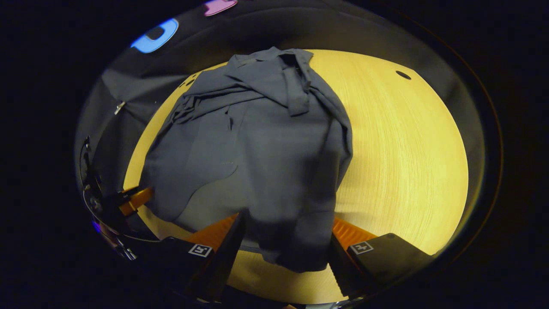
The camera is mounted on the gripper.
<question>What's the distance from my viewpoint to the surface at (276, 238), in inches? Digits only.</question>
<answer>5.2</answer>
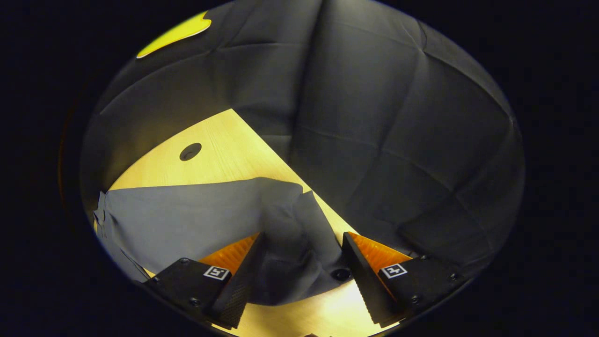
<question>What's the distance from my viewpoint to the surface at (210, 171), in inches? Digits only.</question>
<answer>9.3</answer>
